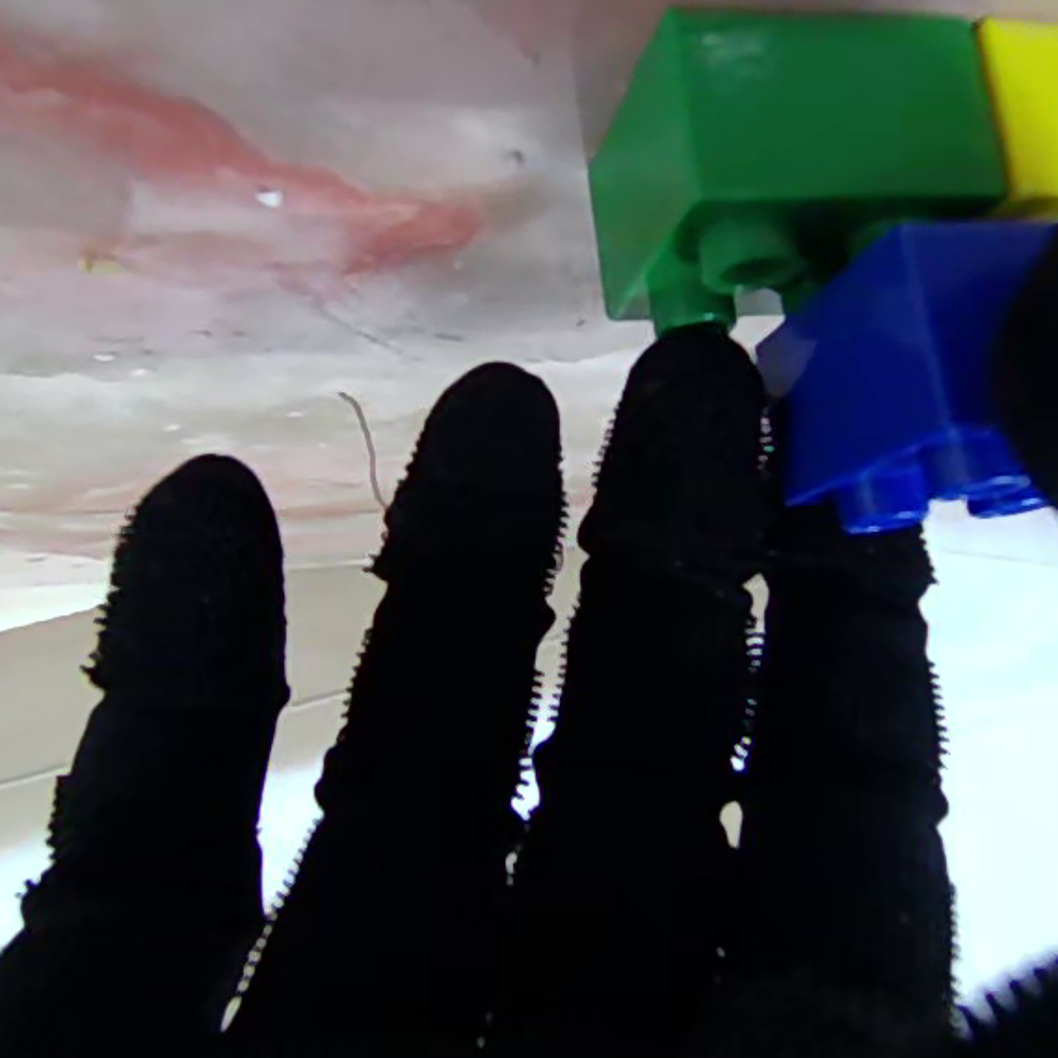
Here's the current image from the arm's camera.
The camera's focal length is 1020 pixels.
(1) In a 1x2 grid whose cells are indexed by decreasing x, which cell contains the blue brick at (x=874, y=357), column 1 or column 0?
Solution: column 0
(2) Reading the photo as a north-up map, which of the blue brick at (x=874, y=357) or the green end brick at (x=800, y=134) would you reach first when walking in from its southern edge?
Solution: the blue brick
